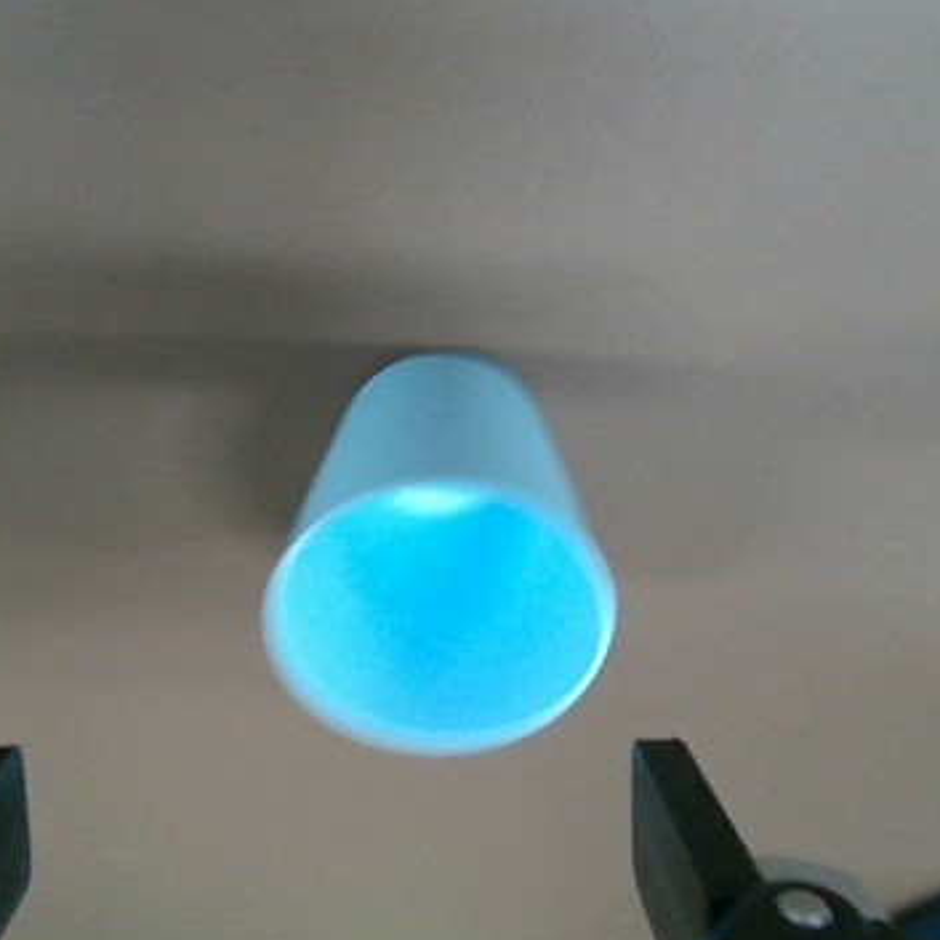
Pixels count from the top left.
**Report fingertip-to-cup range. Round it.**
0.13m

